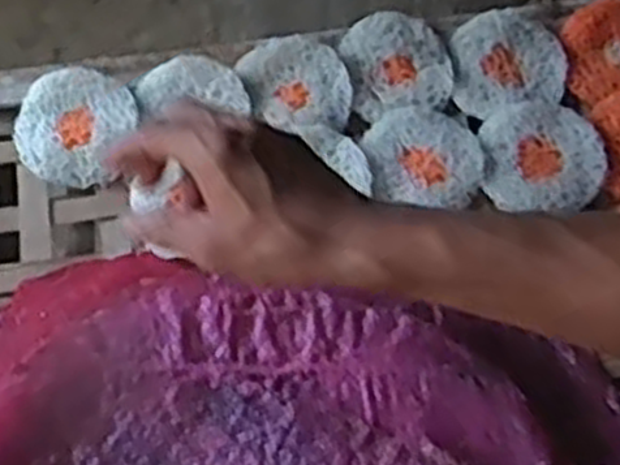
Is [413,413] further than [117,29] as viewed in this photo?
No

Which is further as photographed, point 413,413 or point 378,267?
point 413,413

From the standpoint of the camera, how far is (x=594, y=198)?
2.063 ft

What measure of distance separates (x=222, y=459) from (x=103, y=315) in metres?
0.106

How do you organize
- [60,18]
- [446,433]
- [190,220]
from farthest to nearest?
[60,18]
[446,433]
[190,220]

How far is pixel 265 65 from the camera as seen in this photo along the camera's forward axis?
0.661 metres

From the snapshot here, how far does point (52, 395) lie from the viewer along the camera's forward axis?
0.549 m

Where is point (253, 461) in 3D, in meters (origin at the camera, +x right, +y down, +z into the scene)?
(-0.031, 0.123, 0.550)

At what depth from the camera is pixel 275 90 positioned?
65.8 centimetres

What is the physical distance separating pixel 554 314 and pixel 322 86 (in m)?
0.258

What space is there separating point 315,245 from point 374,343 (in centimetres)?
12.6

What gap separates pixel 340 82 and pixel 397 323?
168 millimetres

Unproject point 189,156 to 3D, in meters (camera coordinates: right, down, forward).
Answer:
(-0.059, -0.037, 0.499)

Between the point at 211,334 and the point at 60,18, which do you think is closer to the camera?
the point at 211,334

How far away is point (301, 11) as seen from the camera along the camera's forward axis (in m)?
1.270

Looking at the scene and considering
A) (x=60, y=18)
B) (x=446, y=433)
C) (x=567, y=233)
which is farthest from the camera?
(x=60, y=18)

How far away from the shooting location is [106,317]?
0.576 meters

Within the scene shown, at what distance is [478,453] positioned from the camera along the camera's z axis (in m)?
0.552

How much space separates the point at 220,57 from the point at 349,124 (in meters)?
0.095

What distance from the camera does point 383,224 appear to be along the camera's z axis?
0.472m

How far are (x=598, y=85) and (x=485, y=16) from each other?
0.085 m

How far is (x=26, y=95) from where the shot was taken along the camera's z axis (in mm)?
649

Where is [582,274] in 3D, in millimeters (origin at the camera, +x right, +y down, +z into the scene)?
(118, 18, 449)
